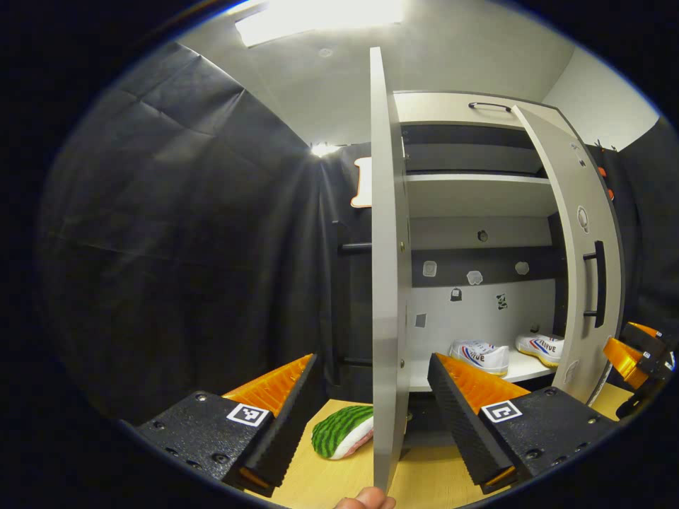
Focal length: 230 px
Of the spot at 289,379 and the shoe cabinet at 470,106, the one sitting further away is the shoe cabinet at 470,106.
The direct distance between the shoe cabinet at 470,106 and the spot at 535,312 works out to 26.7 inches.
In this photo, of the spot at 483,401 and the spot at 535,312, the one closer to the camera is the spot at 483,401.
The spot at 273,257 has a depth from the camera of 28.0 inches.
